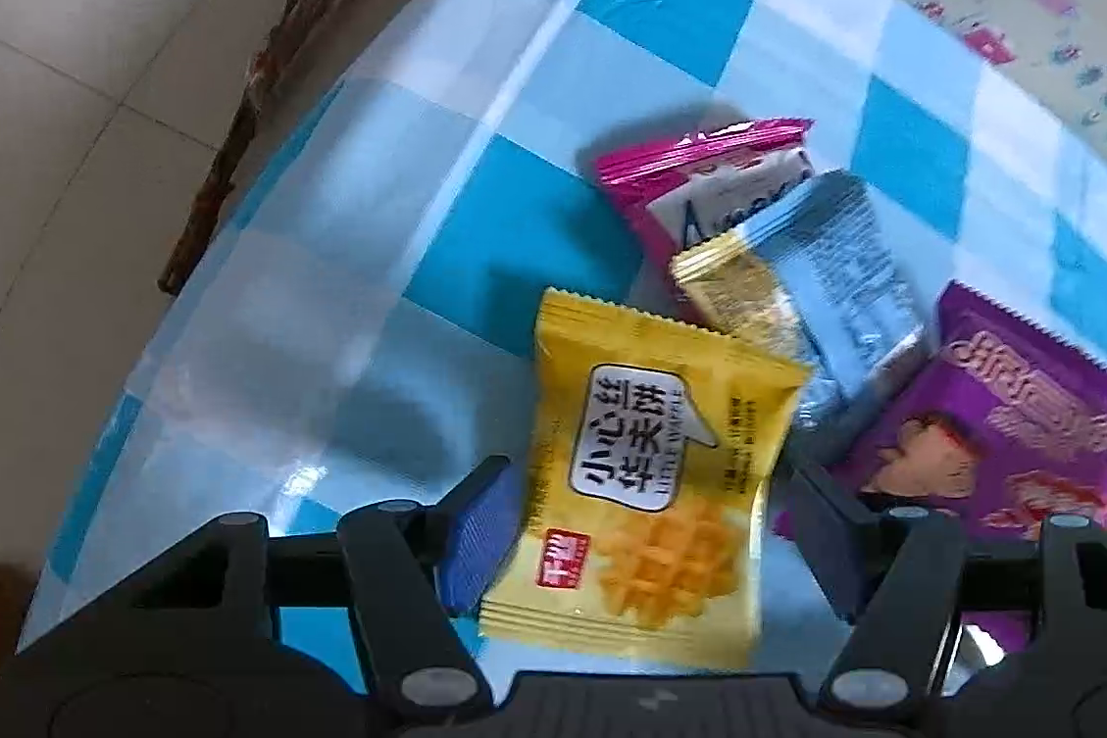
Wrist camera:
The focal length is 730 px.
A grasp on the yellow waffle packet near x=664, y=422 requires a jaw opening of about six centimetres.
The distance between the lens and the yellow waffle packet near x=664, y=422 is seventeen centimetres.
